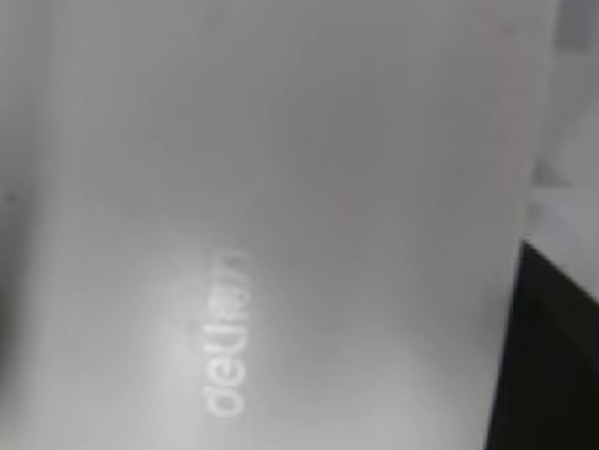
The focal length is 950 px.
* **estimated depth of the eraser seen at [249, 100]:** 4 in
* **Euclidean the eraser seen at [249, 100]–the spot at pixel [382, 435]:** 2 in
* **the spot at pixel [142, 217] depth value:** 4 in
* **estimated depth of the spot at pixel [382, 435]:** 5 in
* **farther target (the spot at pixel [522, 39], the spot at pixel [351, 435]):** The spot at pixel [351, 435]
